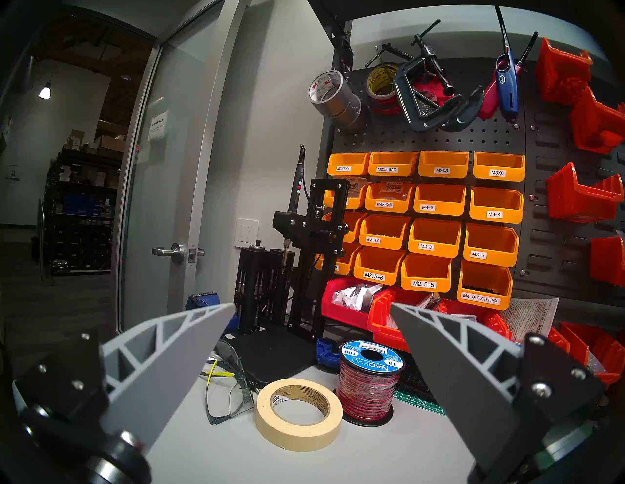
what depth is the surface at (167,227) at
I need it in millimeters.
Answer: 1091 millimeters
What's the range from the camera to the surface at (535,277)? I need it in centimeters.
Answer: 40 centimeters
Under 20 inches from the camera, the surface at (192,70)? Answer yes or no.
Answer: no
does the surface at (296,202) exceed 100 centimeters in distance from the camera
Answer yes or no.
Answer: no
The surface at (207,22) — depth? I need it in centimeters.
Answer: 104 centimeters
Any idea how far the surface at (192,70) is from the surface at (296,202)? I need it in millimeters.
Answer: 1181 millimeters
